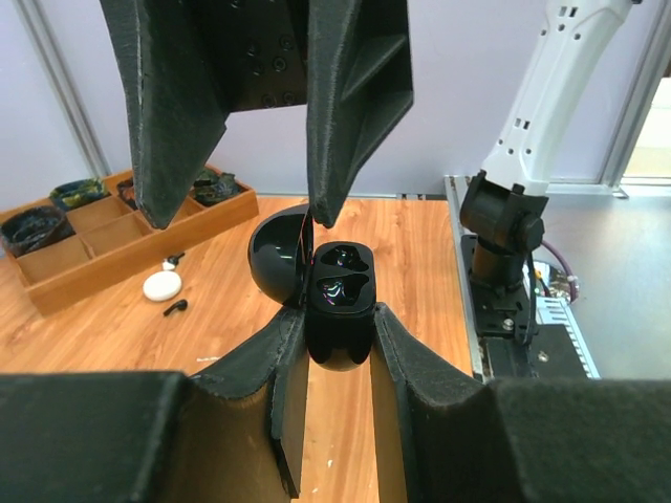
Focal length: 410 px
[request] Work out how far the spot at 106,59 is from the spot at 254,405. Report lengths in cm. A rough figure will do. Tell me briefly.
[reply] About 89 cm, straight-line.
[request] What's the depth of the spot at 412,271 in this frame, in cm? A rough figure will do. Tell me briefly.
[reply] Maybe 57 cm.
[request] Tell me the distance from the camera to the spot at 69,233. Report lengths in cm. A rough figure will do. Tell me briefly.
[reply] 60 cm or so.
[request] Which sits further from the lens, the spot at 106,59 or the spot at 254,405? Tell me briefly.
[reply] The spot at 106,59.
[request] In this picture, how far from the camera is the spot at 255,50, in cm? A rough figure will do. Tell me briefly.
[reply] Estimated at 16 cm.
[request] What's the length of the vector from the spot at 69,233 to the spot at 255,50, in cm? A rough figure will do. Tell me briefly.
[reply] roughly 57 cm
[request] Camera-to-spot at 328,424 range, in cm? A rough figure will do. Tell me briefly.
[reply] I'd estimate 40 cm.
[request] How far into the scene is the spot at 116,214, counting from the camera, in cm? A rough figure will do. Tell me briefly.
[reply] Somewhere near 70 cm.
